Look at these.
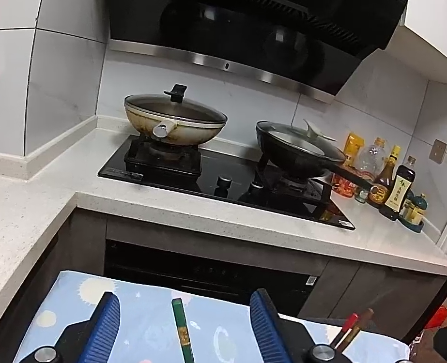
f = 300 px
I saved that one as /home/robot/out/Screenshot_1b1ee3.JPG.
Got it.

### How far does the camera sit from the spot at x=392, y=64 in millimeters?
The depth is 1153 millimetres.

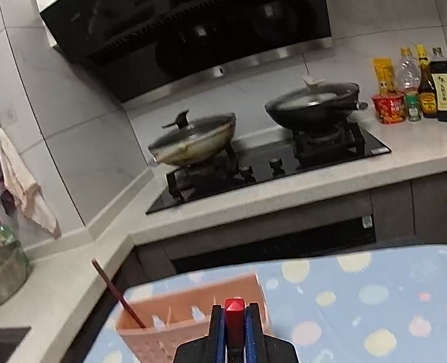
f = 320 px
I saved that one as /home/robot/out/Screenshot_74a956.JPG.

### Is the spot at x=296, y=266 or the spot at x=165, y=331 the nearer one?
The spot at x=165, y=331, by the look of it.

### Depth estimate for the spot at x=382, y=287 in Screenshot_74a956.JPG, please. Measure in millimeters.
Somewhere near 452 millimetres.

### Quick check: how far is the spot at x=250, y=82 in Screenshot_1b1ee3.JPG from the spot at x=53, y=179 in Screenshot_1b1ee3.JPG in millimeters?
It comes to 824 millimetres.

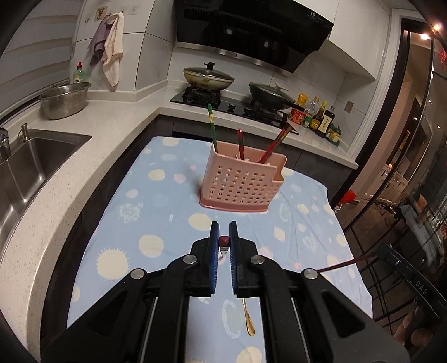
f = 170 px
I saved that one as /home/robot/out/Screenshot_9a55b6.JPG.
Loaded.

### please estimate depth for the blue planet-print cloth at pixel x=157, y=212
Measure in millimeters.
About 347 millimetres from the camera.

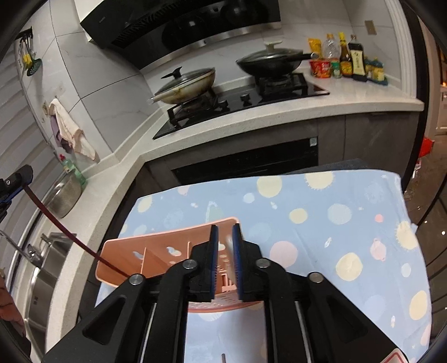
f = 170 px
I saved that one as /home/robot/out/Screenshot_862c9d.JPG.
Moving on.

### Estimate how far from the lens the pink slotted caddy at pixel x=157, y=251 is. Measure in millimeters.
Somewhere near 198 millimetres.

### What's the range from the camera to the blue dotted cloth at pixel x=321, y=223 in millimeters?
Its depth is about 264 millimetres.

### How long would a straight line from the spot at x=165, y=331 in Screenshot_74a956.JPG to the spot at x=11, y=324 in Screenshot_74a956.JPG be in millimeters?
577 millimetres

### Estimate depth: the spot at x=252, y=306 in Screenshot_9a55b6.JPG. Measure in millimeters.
Looks like 243 millimetres.

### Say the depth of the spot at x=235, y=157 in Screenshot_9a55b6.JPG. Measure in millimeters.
392 millimetres, roughly.

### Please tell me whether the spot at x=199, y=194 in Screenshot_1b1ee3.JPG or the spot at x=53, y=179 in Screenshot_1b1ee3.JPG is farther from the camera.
I think the spot at x=199, y=194 in Screenshot_1b1ee3.JPG.

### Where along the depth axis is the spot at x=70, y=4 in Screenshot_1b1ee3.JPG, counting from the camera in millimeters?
Estimated at 600 millimetres.

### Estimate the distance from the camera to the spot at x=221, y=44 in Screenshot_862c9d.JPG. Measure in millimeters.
The spot at x=221, y=44 in Screenshot_862c9d.JPG sits about 755 millimetres away.

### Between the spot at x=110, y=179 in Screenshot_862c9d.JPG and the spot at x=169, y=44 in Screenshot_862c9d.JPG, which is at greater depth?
My answer is the spot at x=169, y=44 in Screenshot_862c9d.JPG.

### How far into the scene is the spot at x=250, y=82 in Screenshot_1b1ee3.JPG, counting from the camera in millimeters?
About 1145 millimetres.

